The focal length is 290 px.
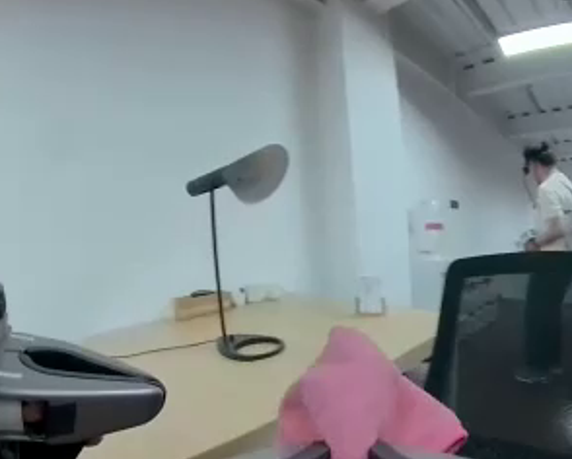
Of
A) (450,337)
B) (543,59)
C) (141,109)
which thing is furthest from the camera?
(543,59)

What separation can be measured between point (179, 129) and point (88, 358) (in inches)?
54.71

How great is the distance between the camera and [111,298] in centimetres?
116.2

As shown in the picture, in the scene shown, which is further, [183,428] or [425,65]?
[425,65]

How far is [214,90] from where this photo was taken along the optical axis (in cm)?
150.9

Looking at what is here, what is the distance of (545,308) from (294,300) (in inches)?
43.74

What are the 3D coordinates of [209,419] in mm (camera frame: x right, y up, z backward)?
(-138, -296, -418)

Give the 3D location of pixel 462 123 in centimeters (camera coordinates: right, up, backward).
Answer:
(193.2, 131.5, -300.5)

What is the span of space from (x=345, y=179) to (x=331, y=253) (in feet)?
1.443

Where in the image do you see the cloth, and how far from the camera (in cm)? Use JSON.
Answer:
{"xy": [358, 411], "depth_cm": 9.2}

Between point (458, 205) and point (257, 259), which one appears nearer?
point (257, 259)

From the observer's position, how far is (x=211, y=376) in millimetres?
593

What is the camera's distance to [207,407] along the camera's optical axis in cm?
45.8

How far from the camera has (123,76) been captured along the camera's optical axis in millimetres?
1266

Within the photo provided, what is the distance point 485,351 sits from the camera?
40.1cm

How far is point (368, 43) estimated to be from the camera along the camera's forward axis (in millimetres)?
1815

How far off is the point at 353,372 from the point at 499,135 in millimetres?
4910

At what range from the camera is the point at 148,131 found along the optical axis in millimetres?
1321
